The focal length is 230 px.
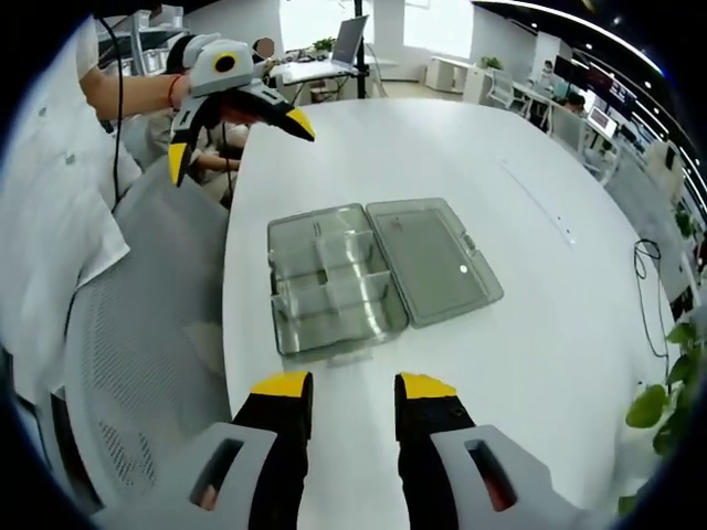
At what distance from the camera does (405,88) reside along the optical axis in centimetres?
331.4

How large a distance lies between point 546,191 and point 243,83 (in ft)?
1.986

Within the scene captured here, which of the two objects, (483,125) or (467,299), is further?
(483,125)

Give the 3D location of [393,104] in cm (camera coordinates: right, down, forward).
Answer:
(13.1, -55.3, 63.1)

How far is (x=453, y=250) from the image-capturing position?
0.261 meters

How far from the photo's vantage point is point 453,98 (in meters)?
3.110

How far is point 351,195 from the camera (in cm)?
35.1

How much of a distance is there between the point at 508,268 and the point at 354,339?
0.774ft

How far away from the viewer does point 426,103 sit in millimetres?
665

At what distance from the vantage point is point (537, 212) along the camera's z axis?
1.108 feet

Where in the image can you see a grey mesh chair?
(134, 363)

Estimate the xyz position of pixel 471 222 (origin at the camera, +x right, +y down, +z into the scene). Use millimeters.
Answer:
(177, -72, 318)

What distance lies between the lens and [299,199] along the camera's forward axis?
1.152ft

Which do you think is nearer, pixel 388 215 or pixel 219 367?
pixel 219 367

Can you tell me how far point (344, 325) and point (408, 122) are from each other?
22.50 inches

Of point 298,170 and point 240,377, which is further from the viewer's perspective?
point 298,170

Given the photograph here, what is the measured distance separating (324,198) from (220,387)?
11.80 inches

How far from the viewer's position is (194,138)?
6.67 inches
